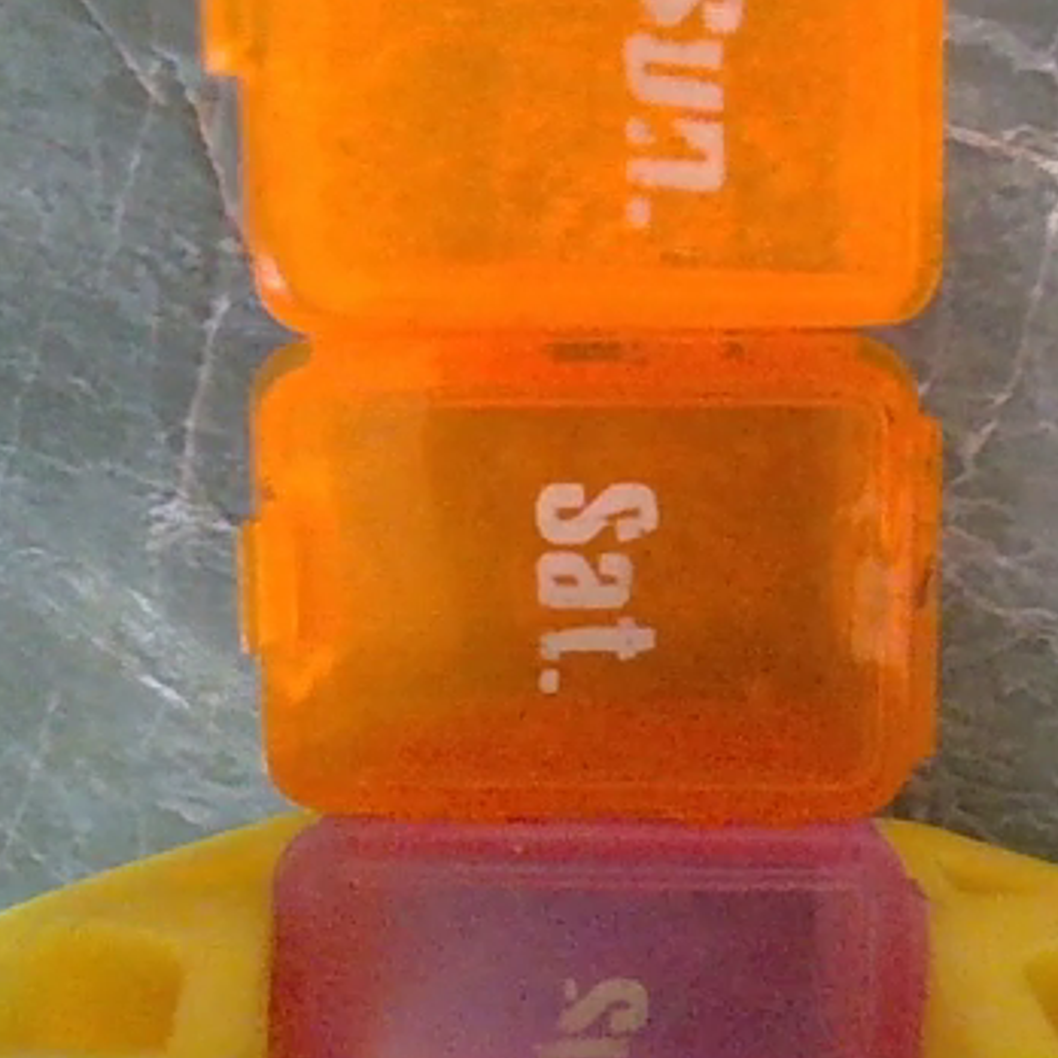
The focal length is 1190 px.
Prompt: Give me the longest visible dimension of one of the containers. Give it in centimeters. A rough figure will do. Number only.
Response: 4

Prompt: Ignore everything else; how wide is one of the containers (centimeters)? A rough figure will do. Number only.
Response: 3

